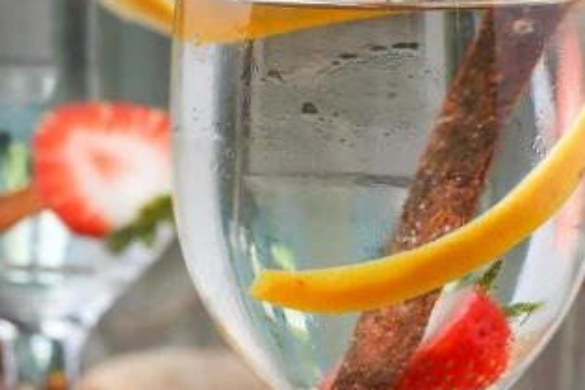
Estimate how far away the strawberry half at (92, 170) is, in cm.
83.9
